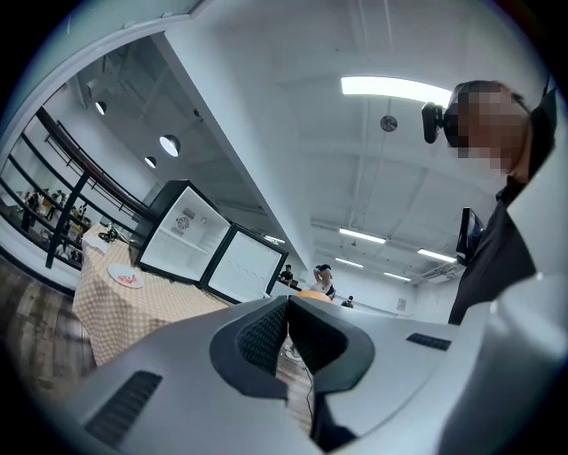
### Given point (169,152) and point (325,216), return the one farther from the camera.
(A) point (169,152) (B) point (325,216)
B

### Given point (340,319) and point (272,181), return the one farther from the camera.
(A) point (272,181) (B) point (340,319)
A

### Given point (285,196) and point (334,313), return the one farther from the camera.
(A) point (285,196) (B) point (334,313)
A

### Find the distance between point (332,180) and the camera.
(A) 11.64m (B) 3.19m (C) 6.09m (D) 1.67m
B

